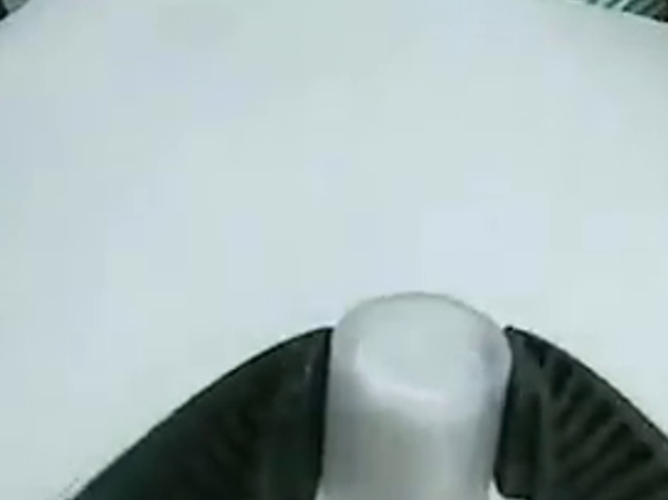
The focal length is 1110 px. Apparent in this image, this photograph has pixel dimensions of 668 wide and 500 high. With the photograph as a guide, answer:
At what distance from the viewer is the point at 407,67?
56.5 centimetres

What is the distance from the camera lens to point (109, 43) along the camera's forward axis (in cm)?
63.8

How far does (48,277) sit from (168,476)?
415 millimetres

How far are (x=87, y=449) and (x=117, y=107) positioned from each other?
21.9cm

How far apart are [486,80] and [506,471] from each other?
431 mm

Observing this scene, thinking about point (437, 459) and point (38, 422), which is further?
point (38, 422)

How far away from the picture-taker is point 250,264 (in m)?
0.486

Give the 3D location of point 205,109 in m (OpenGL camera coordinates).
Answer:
(-0.065, 0.072, -0.573)

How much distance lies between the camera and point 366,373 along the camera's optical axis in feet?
0.412

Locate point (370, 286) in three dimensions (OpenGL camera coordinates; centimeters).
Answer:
(1.5, -1.5, -46.2)

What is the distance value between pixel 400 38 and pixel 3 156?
0.690 feet

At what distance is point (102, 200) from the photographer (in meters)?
0.539

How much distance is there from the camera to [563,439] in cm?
11.2

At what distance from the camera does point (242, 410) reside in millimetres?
117

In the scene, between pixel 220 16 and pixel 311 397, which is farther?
pixel 220 16

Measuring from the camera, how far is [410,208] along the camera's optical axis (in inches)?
19.30

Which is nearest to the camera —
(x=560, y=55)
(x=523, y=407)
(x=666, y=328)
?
(x=523, y=407)

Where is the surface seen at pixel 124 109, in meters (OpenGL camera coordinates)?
(-0.108, 0.073, -0.588)

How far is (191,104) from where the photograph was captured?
1.901 feet

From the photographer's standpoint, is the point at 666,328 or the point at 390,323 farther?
the point at 666,328

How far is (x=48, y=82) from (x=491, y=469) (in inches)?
20.79

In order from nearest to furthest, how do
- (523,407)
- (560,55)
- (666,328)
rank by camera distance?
1. (523,407)
2. (666,328)
3. (560,55)

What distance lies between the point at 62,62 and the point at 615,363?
0.368 metres
